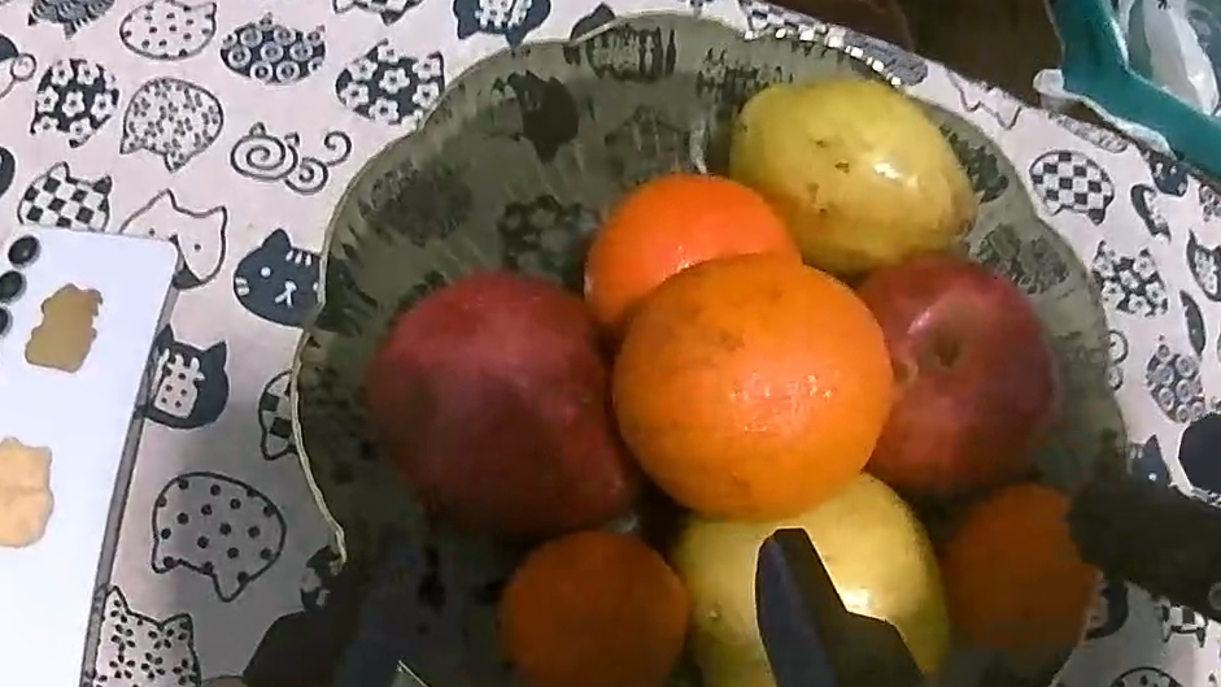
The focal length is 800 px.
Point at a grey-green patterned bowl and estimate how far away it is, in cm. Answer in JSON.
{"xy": [378, 187], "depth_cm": 22.9}
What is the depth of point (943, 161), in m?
0.221
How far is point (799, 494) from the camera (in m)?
0.161
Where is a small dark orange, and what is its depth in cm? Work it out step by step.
Position in the image: (594, 617)
Endpoints: (502, 650), (686, 592)
Span in the image = sqrt((686 - 502)^2 + (650 - 592)^2) = 193 px
Actual span ≈ 4.5 cm
Distance = focal length * actual span / span in the image = 800 * 4.5 / 193 = 18.7 cm
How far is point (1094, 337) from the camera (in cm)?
22.0
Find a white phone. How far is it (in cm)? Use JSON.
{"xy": [31, 461], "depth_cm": 19.9}
